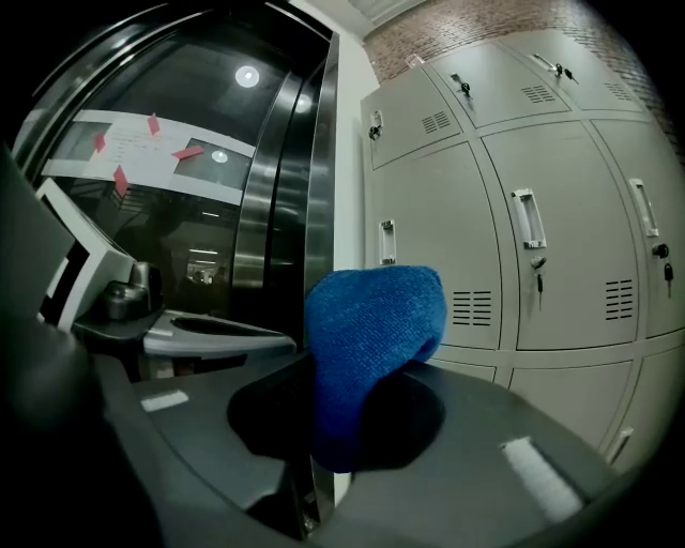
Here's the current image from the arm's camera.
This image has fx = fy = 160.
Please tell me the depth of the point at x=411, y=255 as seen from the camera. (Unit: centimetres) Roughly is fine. 33 centimetres
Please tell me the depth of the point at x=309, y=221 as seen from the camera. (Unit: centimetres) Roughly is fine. 33 centimetres
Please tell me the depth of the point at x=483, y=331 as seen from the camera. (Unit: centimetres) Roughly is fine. 21 centimetres
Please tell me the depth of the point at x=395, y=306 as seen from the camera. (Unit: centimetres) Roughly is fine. 7 centimetres
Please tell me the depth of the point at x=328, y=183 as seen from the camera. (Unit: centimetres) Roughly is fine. 36 centimetres
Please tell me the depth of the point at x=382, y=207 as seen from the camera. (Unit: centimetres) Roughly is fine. 40 centimetres
